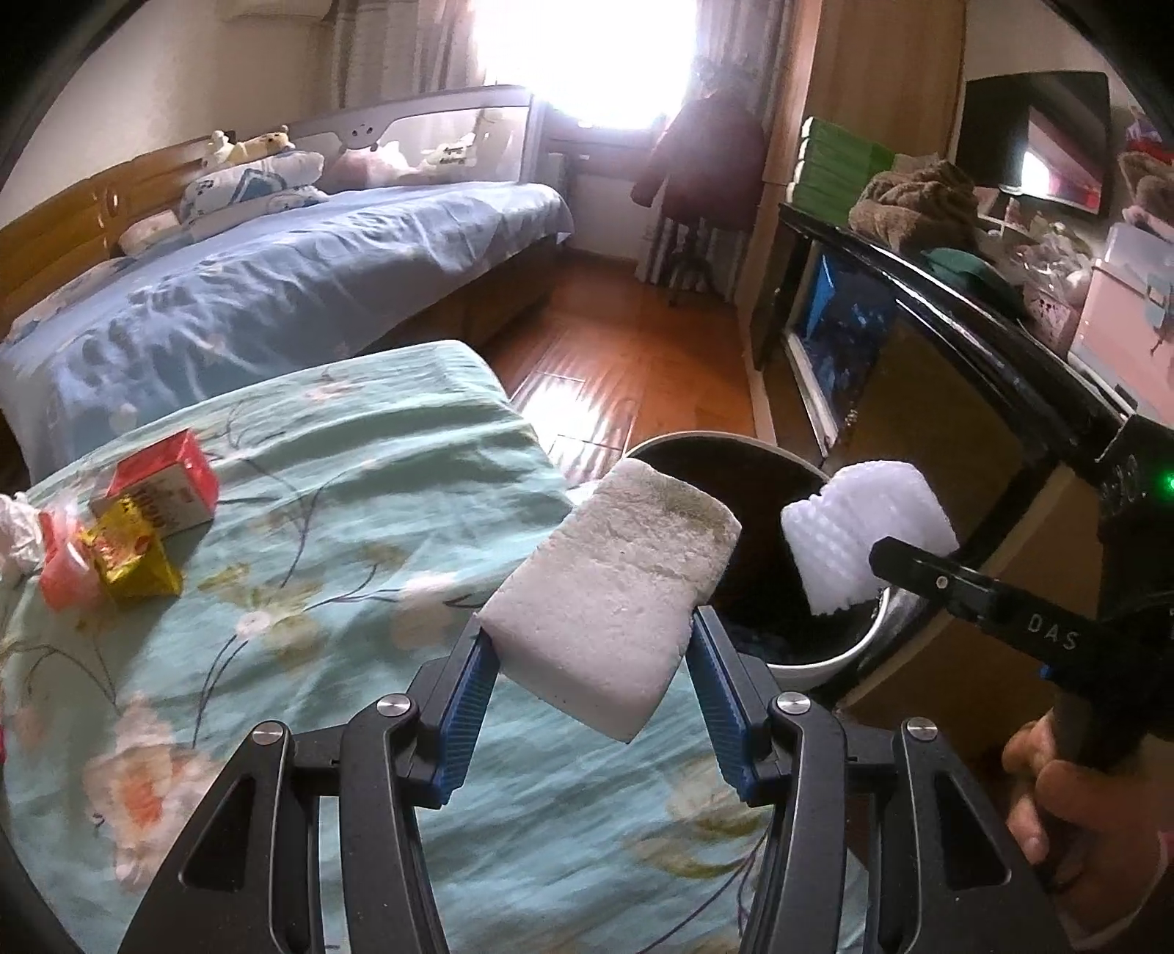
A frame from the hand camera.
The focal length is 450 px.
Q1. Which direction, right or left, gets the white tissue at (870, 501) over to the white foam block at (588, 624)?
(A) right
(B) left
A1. B

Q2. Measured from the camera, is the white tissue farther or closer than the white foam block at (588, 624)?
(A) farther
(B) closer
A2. A

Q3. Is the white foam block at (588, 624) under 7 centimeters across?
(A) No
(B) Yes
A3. B

